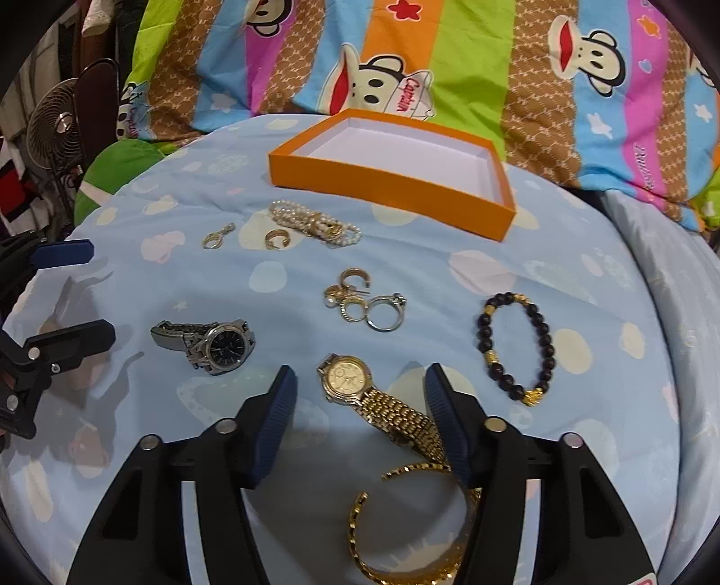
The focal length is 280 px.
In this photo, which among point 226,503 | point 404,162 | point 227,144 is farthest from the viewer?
point 227,144

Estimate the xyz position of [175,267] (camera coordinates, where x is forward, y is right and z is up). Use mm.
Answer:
(164, -131, 25)

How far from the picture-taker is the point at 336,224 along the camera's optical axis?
7.18 inches

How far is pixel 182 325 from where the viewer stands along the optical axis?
5.10 inches

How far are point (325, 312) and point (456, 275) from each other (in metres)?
0.087

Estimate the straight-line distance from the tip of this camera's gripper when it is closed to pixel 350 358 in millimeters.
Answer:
12

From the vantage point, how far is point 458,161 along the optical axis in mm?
293

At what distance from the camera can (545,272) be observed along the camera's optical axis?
0.184 m

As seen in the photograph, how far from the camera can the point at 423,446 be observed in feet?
0.341

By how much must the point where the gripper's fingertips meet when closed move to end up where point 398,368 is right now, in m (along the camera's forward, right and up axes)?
(0.002, 0.017, 0.005)

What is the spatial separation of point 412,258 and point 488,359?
81 millimetres

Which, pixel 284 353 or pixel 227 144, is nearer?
pixel 284 353

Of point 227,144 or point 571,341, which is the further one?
point 227,144

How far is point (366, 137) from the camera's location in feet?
1.041

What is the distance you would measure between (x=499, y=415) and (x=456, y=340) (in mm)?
46

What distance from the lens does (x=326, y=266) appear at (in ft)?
0.559

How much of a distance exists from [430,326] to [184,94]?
0.691 m

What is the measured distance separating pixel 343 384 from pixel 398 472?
1.81 inches

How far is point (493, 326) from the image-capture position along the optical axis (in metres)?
0.149

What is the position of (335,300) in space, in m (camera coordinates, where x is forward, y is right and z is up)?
(0.152, -0.014, 0.001)

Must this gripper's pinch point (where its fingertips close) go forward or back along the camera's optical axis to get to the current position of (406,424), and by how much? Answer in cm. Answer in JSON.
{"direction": "back", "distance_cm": 2.2}

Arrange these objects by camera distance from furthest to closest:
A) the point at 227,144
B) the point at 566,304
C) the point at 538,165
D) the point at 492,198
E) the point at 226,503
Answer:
the point at 538,165 → the point at 227,144 → the point at 492,198 → the point at 566,304 → the point at 226,503

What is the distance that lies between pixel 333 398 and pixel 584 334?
0.172 metres

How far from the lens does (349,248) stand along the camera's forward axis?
0.594 ft

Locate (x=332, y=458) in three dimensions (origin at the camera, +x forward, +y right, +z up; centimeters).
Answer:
(10.3, -1.2, -6.5)

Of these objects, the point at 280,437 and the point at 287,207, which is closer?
the point at 280,437

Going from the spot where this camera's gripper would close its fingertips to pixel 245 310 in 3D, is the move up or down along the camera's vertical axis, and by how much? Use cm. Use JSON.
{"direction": "up", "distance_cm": 3.2}
